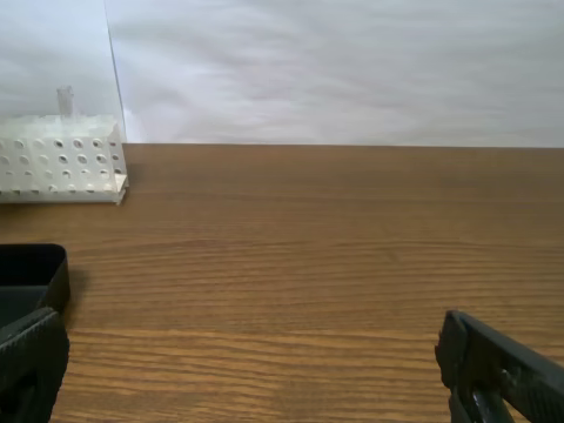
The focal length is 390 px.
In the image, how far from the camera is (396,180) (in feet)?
1.779

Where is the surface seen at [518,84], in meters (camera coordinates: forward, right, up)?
(0.598, 0.349, 0.189)

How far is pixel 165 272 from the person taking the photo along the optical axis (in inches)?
14.22

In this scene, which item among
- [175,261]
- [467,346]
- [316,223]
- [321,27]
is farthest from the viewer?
[321,27]

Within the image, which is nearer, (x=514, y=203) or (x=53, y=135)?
(x=53, y=135)

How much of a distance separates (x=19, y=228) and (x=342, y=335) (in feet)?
1.194

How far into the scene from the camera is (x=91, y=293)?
331 millimetres

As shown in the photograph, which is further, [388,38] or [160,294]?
[388,38]

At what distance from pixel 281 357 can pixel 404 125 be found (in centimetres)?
46.0

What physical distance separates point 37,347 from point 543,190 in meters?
0.611

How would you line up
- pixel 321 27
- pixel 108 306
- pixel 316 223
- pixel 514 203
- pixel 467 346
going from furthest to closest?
pixel 321 27 → pixel 514 203 → pixel 316 223 → pixel 108 306 → pixel 467 346

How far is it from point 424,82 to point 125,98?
45.2 cm

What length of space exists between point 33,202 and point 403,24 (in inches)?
21.34

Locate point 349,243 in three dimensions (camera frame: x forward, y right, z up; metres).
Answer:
(0.415, 0.070, -0.034)

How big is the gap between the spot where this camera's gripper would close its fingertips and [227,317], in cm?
23.1

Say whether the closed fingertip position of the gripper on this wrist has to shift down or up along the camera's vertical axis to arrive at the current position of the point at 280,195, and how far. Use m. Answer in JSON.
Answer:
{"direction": "up", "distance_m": 0.052}

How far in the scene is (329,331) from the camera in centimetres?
31.4

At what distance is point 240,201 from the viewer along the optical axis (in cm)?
47.6

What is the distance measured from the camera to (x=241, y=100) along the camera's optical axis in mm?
585

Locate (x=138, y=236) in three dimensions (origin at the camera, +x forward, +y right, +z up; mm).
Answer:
(405, -156, -27)

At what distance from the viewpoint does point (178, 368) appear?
0.903 ft

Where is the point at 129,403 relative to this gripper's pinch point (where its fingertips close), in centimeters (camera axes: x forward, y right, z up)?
(15.1, -9.5, -9.9)

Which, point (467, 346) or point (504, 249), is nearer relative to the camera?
point (467, 346)

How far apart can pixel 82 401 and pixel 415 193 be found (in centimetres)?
43.5

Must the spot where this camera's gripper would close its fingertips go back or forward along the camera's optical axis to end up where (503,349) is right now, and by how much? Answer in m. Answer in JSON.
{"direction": "back", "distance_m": 0.019}

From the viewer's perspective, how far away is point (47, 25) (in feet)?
1.681

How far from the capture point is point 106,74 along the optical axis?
1.815 ft
